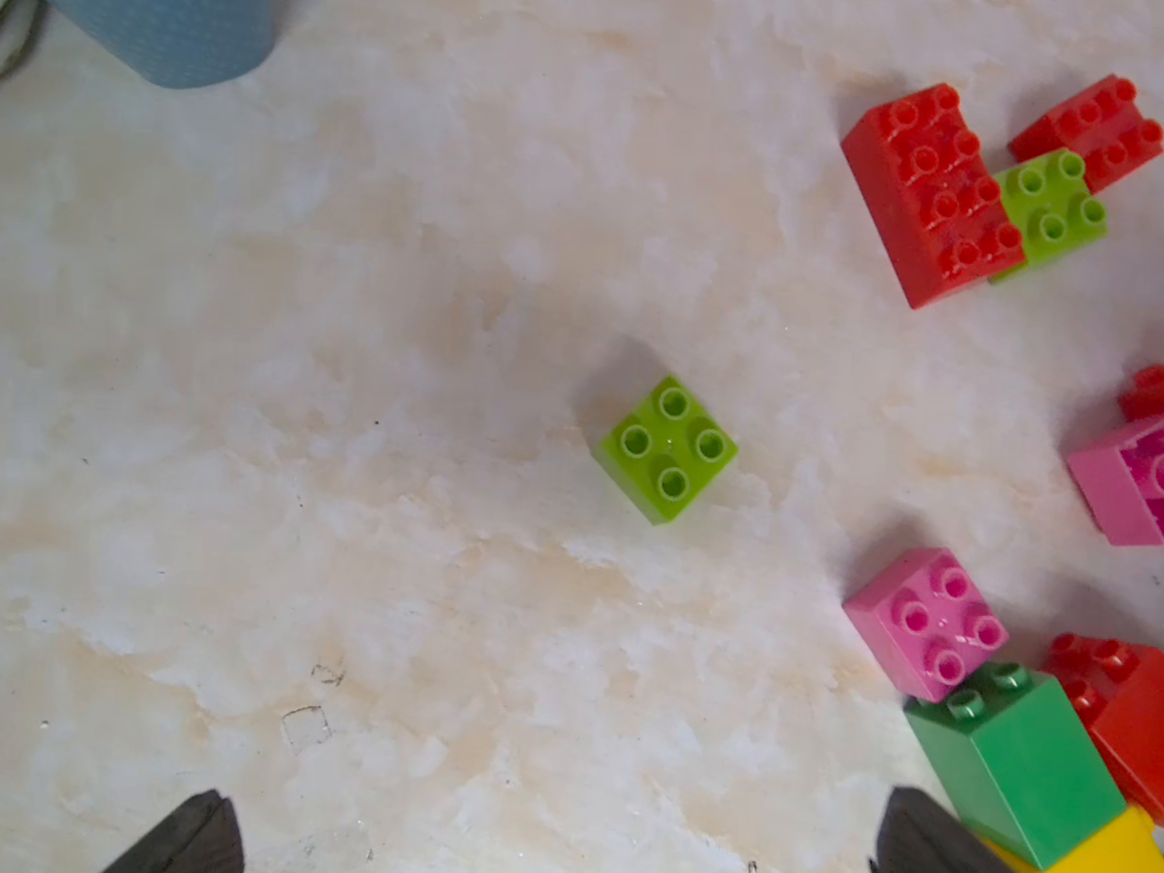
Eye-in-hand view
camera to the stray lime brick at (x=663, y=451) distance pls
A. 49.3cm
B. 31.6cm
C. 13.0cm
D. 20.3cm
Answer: D
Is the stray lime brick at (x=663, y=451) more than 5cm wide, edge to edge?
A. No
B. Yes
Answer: A
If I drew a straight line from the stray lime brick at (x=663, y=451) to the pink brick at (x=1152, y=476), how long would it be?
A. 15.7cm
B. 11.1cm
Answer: A
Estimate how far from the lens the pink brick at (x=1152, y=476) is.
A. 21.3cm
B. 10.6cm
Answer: A
